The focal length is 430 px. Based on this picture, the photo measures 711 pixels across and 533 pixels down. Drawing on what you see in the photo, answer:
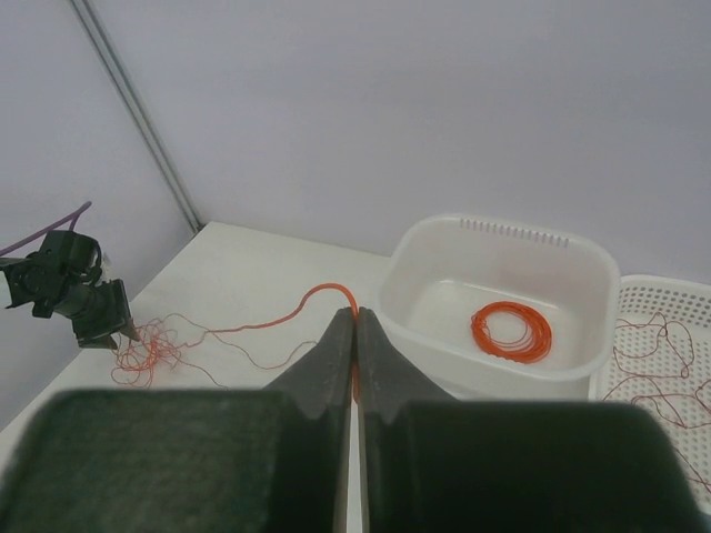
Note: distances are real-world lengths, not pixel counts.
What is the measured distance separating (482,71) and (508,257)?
0.327m

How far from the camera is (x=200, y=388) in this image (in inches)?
31.18

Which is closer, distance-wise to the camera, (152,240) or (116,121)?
(116,121)

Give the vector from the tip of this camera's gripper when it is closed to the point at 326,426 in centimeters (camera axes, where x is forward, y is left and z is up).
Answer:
(-10.7, 0.2, 0.2)

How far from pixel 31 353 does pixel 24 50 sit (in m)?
0.574

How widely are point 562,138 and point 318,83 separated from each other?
397mm

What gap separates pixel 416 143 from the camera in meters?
0.735

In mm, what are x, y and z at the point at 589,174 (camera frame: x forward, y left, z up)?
(650, -343, 136)

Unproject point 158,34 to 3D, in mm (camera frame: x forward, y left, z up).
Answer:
(798, 375, 426)

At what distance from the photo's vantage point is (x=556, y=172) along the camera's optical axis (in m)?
0.670

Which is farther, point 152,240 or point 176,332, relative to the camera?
point 152,240

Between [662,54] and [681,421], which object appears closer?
[662,54]

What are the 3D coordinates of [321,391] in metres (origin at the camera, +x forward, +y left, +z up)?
(0.077, 0.007, -0.022)

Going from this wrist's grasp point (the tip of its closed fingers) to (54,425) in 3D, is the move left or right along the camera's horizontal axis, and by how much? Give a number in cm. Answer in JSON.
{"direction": "left", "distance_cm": 2.1}

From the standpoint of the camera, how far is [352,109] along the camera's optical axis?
0.739 meters

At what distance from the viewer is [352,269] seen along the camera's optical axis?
961 millimetres

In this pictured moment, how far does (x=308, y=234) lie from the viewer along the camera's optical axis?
40.69 inches

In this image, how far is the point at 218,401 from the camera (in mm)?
33

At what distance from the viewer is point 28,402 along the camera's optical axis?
2.801 feet

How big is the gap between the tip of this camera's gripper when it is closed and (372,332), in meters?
0.033

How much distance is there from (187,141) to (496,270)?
2.381 ft

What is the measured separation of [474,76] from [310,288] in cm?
52.6

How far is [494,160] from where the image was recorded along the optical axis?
69.7cm

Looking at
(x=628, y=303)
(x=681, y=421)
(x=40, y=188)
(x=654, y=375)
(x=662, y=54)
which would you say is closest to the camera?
(x=662, y=54)

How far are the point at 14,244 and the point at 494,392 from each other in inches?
35.33

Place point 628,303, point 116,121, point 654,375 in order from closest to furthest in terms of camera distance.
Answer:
1. point 654,375
2. point 628,303
3. point 116,121

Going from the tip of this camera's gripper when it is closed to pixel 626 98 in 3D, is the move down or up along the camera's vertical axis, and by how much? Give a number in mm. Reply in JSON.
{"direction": "up", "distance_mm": 233}
